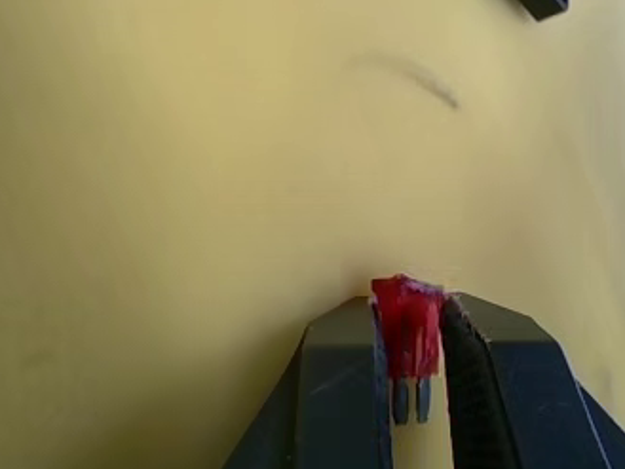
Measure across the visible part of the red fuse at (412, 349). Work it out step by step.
Actual size ≈ 2.0 cm
Edge pixels: (405, 277), (420, 422)
Apparent size = √((420 - 405)² + (422 - 277)²) = 146 px
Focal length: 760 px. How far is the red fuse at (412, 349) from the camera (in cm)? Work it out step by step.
Distance from the camera = focal length × actual size / apparent size = 760 × 2.0 / 146 = 10.4 cm
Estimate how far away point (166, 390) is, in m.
0.072
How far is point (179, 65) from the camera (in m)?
0.081
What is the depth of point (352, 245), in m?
0.100
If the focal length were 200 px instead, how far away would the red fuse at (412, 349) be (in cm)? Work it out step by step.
Distance from the camera = focal length × actual size / apparent size = 200 × 2.0 / 146 = 2.7 cm
